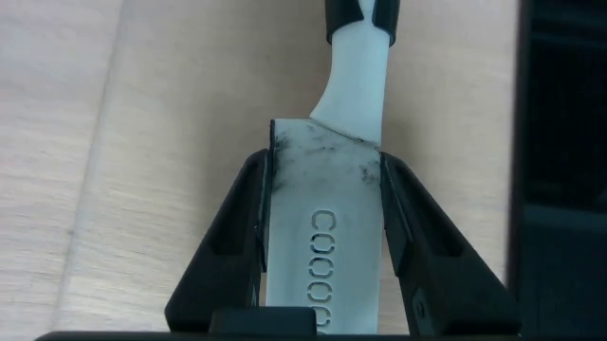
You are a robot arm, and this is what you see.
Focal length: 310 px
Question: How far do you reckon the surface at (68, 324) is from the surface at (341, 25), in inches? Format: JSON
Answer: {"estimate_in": 7.2}

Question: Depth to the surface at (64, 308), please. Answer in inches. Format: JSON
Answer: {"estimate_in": 5.8}

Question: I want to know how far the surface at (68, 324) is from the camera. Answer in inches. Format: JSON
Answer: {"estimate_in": 5.7}

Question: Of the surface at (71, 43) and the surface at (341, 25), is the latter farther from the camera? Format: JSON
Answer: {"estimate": false}

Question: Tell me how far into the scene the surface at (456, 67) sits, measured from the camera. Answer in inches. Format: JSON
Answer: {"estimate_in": 6.6}

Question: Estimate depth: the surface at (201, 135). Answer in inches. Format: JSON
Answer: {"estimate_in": 6.2}

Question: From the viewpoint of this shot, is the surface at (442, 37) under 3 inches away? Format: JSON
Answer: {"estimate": false}

